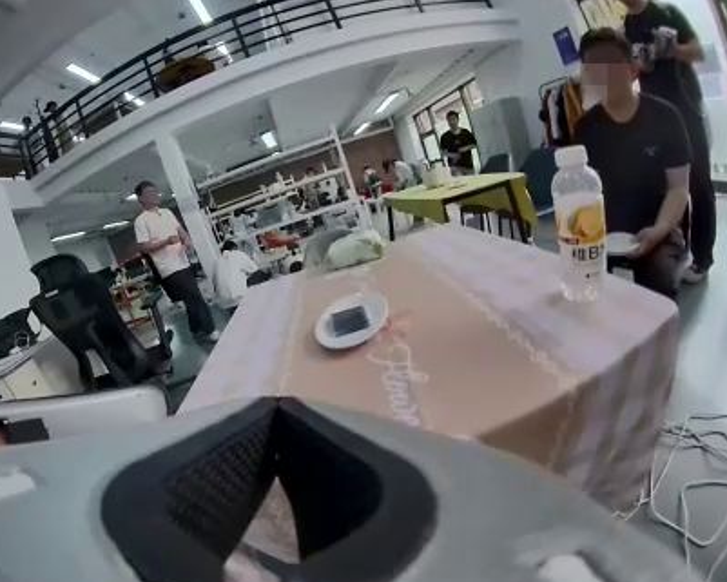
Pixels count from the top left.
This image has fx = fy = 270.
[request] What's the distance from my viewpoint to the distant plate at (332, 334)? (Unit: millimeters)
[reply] 437mm.
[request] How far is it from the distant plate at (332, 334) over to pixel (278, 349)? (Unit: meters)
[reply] 0.101m.
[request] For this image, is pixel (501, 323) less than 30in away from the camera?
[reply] Yes.
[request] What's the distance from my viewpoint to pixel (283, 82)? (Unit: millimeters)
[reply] 2506mm.
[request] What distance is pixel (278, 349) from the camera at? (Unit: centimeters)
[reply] 45.2cm.
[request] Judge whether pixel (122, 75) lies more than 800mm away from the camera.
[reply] Yes.
